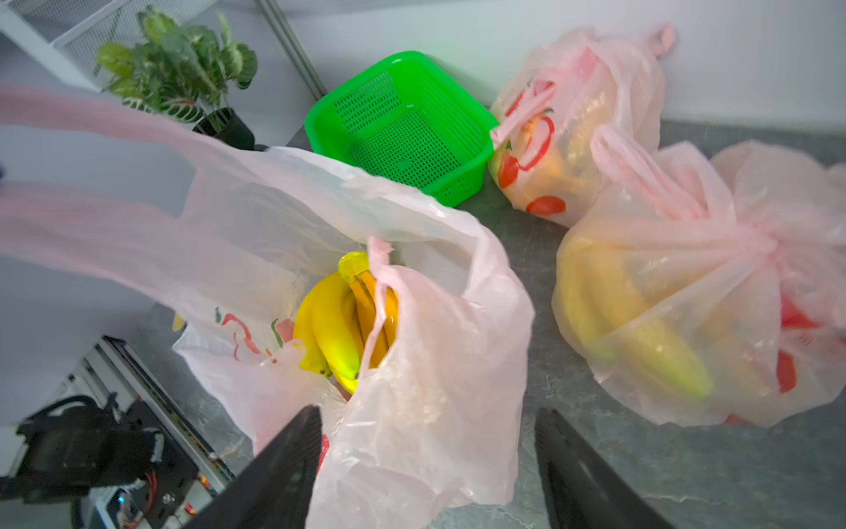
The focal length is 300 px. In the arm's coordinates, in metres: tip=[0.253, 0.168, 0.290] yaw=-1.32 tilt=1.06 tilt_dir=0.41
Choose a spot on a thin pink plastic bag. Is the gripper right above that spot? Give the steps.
Thin pink plastic bag: pixel (700, 294)
Where the gripper would land: (499, 451)
Offset right in the picture ~ 0.174 m
Offset up in the picture ~ 0.093 m
Picture right, in the arm's axes = (cos(yaw), sin(yaw)) = (cos(-1.32), sin(-1.32)) = (0.248, -0.969)
Picture up, in the arm's axes = (-sin(yaw), cos(yaw)) = (0.969, 0.248)
Move = offset right * picture right + offset up * picture up = 0.174 * (0.248, -0.969) + 0.093 * (0.969, 0.248) = (0.133, -0.146) m
Goal = tip + move = (0.253, 0.168) + (0.133, -0.146) = (0.386, 0.022) m
Distance to move = sqrt(0.133**2 + (-0.146)**2) = 0.197 m
Lined up (within 0.02 m)? 0.197 >= 0.02, so no
